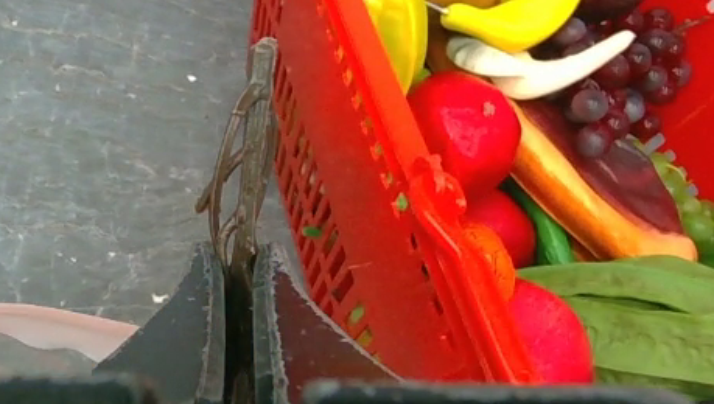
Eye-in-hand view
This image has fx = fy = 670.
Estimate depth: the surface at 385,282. 33.8 centimeters.
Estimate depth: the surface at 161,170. 49.9 centimeters.
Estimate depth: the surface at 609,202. 42.2 centimeters.
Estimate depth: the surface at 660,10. 48.9 centimeters.
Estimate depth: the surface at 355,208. 35.9 centimeters.
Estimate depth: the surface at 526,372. 22.9 centimeters.
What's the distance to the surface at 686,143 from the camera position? Approximately 51.2 centimeters.
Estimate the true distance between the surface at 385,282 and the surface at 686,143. Somewhere around 28.9 centimeters.
